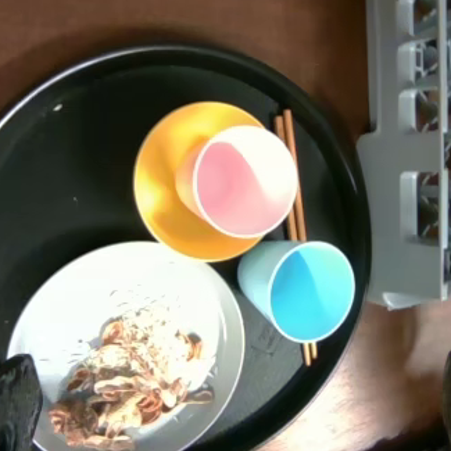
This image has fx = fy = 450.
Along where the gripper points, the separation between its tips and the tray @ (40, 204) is 238mm.
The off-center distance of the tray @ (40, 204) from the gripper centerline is 153mm to the left.
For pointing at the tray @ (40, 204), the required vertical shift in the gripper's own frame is down.
